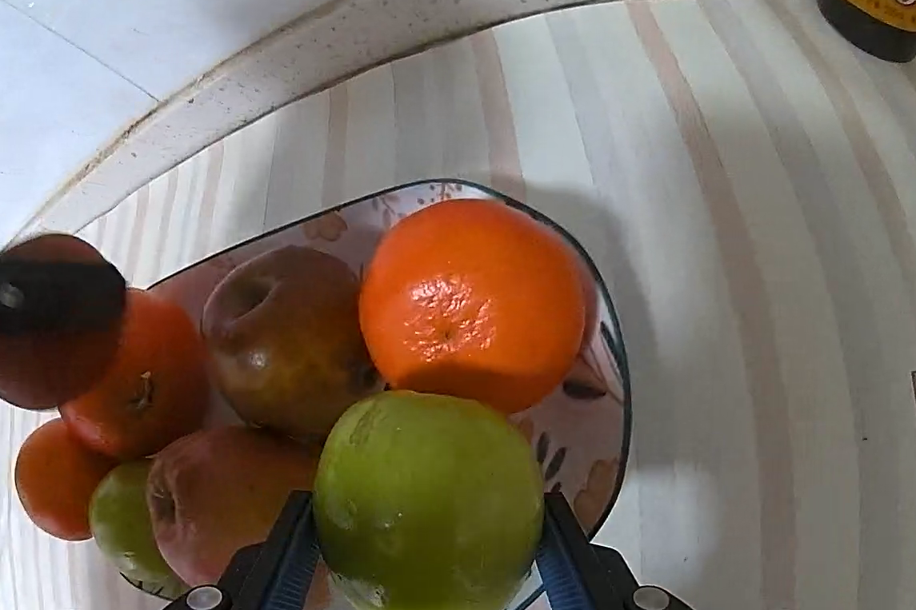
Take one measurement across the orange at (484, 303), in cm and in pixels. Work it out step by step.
Physical size ≈ 6.0 cm
Endpoints: (365, 275), (583, 326)
Apparent size = sqrt((583 - 365)^2 + (326 - 275)^2) = 224 px
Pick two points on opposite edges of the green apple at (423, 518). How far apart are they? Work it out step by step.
Physical size ≈ 4.7 cm
Endpoints: (313, 506), (540, 532)
Apparent size = sqrt((540 - 313)^2 + (532 - 506)^2) = 228 px
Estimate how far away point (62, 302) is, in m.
0.098
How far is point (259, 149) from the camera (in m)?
0.259
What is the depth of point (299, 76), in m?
0.240
